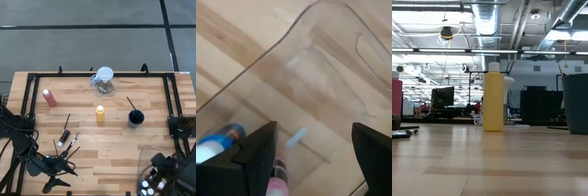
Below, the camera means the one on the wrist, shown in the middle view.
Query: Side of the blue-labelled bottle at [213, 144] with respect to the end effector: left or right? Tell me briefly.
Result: Left, I think.
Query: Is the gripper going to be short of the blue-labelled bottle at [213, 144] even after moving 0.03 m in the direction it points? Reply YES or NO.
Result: YES.
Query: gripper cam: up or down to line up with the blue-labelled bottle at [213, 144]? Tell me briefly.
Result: I'd say down.
